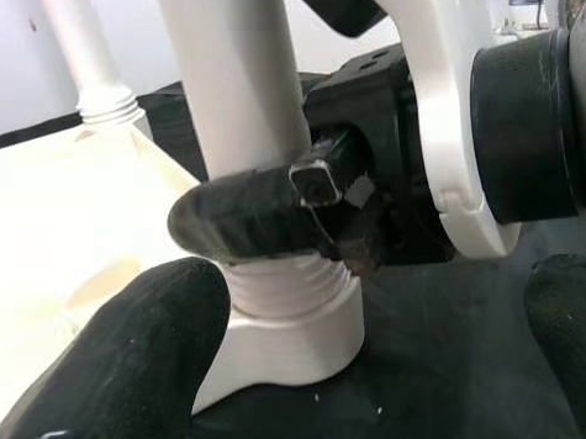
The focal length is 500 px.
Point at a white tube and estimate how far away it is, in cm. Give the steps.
Location: (222, 4)
Endpoints: (180, 67), (288, 37)
Size in the image = √((288 − 180)² + (67 − 37)²) = 112 px
Actual size ≈ 3.4 cm
Distance from the camera = focal length × actual size / size in the image = 500 × 3.4 / 112 = 15.2 cm
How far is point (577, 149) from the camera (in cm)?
9.9
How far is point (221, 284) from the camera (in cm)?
10.0
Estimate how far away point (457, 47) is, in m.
0.099
